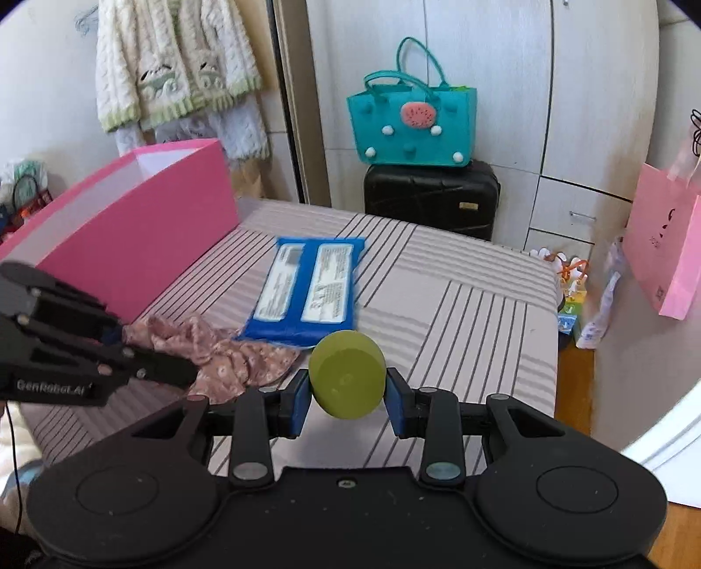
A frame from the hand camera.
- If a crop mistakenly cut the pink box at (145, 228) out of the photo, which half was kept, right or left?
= right
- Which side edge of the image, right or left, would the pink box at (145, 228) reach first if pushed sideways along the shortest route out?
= left
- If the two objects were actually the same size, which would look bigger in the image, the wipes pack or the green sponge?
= the green sponge
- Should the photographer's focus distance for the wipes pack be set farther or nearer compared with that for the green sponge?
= farther
